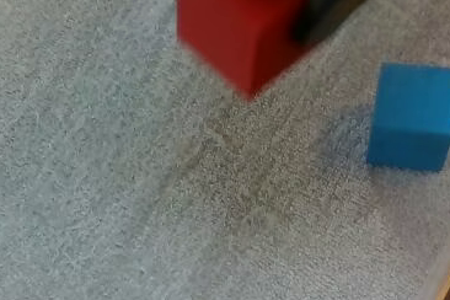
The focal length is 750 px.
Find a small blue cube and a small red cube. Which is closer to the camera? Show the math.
Small blue cube: pixel (416, 114), depth ≈ 37.9 cm
Small red cube: pixel (248, 0), depth ≈ 23.7 cm
Compare the depths: 23.7 < 37.9
Answer: small red cube
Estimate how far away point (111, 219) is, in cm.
42.8
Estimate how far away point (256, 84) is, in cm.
25.3
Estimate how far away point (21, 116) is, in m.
0.465
